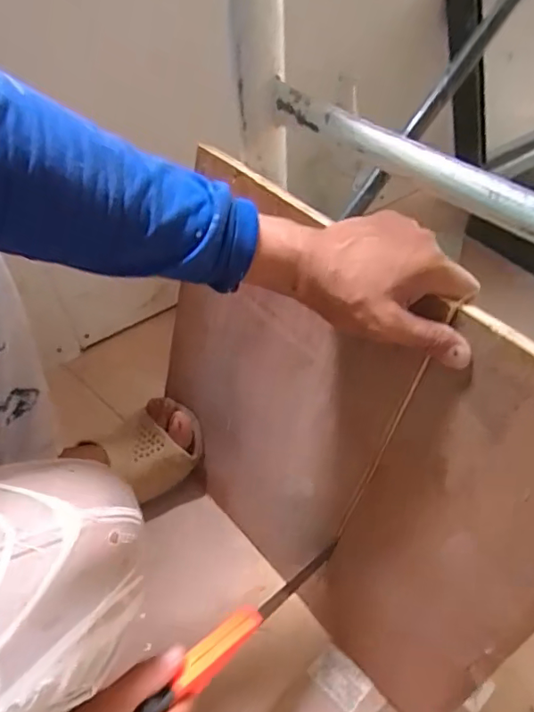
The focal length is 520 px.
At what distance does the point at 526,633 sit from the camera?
0.355m

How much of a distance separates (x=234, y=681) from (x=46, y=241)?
44.5 cm

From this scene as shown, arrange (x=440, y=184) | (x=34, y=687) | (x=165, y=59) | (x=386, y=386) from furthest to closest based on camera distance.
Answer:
(x=165, y=59) → (x=386, y=386) → (x=440, y=184) → (x=34, y=687)

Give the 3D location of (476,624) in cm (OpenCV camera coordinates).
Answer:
(17.0, 21.7, 38.5)

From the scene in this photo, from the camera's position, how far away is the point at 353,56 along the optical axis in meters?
1.373

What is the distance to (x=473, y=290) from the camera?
1.215ft

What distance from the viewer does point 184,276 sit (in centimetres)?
36.3

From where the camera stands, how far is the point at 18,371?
501 mm

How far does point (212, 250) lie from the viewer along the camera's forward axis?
0.343 meters

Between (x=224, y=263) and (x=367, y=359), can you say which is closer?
(x=224, y=263)

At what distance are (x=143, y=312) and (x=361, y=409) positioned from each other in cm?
50.6

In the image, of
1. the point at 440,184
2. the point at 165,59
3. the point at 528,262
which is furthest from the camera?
the point at 528,262

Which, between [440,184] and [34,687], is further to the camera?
[440,184]

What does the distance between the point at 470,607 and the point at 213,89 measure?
56.4cm

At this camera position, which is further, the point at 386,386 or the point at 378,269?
the point at 386,386

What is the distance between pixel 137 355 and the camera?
0.862 m

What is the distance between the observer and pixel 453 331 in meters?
0.360

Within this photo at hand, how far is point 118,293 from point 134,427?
270 millimetres

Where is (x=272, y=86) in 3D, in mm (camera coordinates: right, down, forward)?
(7, -217, 478)

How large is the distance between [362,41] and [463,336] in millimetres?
1185

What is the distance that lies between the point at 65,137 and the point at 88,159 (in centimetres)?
1.5

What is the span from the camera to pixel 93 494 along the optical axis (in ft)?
1.062

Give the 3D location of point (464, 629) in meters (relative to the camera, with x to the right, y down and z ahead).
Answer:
(0.163, 0.226, 0.394)
